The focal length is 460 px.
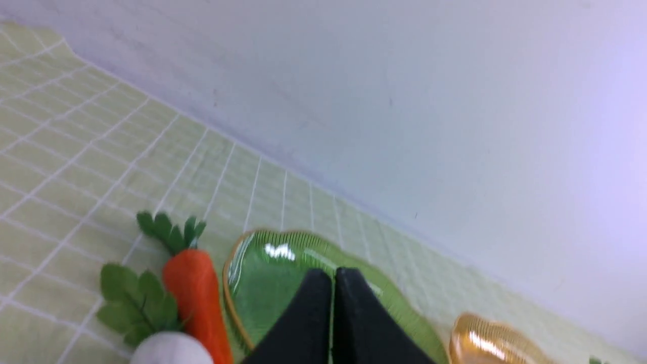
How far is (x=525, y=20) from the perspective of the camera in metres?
0.724

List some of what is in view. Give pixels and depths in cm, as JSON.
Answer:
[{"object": "green plate", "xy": [273, 286], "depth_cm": 46.6}]

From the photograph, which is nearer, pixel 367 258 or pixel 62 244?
pixel 62 244

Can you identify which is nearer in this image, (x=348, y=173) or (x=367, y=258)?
(x=367, y=258)

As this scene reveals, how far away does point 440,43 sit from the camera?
2.412 ft

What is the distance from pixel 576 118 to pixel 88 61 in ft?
2.650

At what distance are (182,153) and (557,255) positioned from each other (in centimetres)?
73.4

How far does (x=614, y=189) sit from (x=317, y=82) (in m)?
0.588

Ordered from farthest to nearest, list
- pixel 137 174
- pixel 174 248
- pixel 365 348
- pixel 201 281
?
pixel 137 174 → pixel 174 248 → pixel 201 281 → pixel 365 348

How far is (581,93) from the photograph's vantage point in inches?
30.56

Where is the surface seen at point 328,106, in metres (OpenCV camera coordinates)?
(0.004, -0.137, 0.771)

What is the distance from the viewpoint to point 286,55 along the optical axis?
2.406 ft

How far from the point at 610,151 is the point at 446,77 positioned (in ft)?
1.111

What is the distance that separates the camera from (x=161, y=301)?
1.109 feet

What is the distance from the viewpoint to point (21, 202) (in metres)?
0.385

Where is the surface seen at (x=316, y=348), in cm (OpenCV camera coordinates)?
(-0.2, 2.7, 7.8)

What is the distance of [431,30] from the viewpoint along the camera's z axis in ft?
2.380

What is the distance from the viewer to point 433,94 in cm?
76.9
